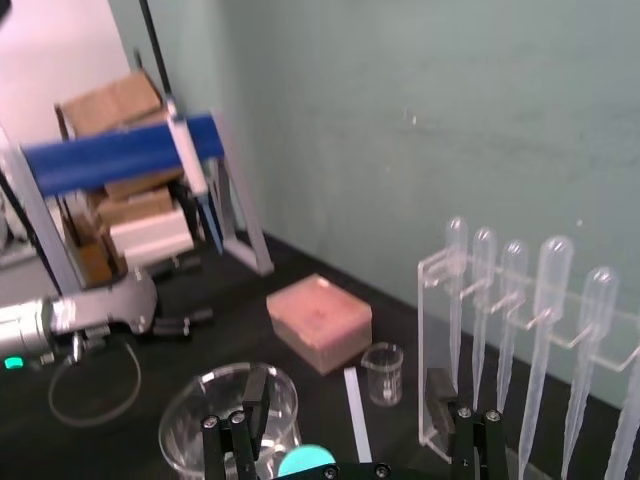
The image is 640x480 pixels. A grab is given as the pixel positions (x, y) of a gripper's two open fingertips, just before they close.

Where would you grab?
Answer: [[354, 378], [413, 376]]

